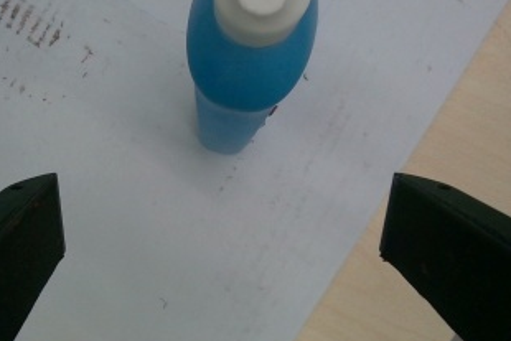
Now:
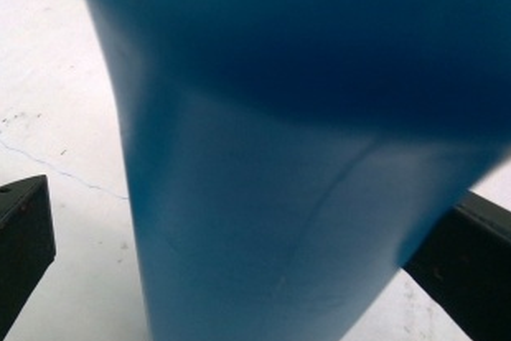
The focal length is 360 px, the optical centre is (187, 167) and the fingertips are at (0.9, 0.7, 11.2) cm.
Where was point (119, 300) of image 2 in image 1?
[180, 95]
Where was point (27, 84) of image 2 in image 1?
out of view
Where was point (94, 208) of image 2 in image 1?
[164, 38]
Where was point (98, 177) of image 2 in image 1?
[164, 14]
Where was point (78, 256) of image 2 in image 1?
[153, 68]
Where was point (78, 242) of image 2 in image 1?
[152, 59]
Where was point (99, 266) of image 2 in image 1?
[167, 75]
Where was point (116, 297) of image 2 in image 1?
[178, 93]
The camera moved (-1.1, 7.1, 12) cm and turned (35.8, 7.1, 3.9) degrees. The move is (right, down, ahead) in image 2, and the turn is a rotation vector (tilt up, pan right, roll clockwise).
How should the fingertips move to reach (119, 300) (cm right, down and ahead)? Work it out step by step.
Same point in image 1: (180, 95)
Lens distortion: small
Corrected for the turn = (180, 95) rotated by (-35.8, -7.1, -3.9) degrees = (134, 334)
Disparity in y = 334 - 300 = 34 px
Pixels from centre = 334 - 167 = 167 px
Depth = (focal length * move down - pixels from centre * move ahead) / disparity = (360 * 7.1 - 167 * 12) / 34 = (2556 - 2004) / 34 = 552 / 34 = 16.2 cm
Right of the camera = (x - centre x) * depth / focal length = (119 - 187) * 16.2 / 360 = -3.1 cm
Down from the camera = (y - centre y) * depth / focal length = (300 - 167) * 16.2 / 360 = 6.0 cm
From the fingertips = (right, down, depth) - fingertips = (-3.1, 6.0, 16.2) - (0.9, 0.7, 11.2) = (-4.0, 5.3, 5.0) cm
Between the fingers? no
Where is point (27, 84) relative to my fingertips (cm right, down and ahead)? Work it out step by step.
Same point in image 1: out of view, so can't triangulate
Depth by eye: about 26.5 cm
Right of the camera = (x - centre x) * depth / focal length = (27 - 187) * 26.5 / 360 = -11.8 cm
Down from the camera = (y - centre y) * depth / focal length = (84 - 167) * 26.5 / 360 = -6.1 cm
From the fingertips = (right, down, depth) - fingertips = (-11.8, -6.1, 26.5) - (0.9, 0.7, 11.2) = (-12.7, -6.8, 15.3) cm
Between the fingers? no
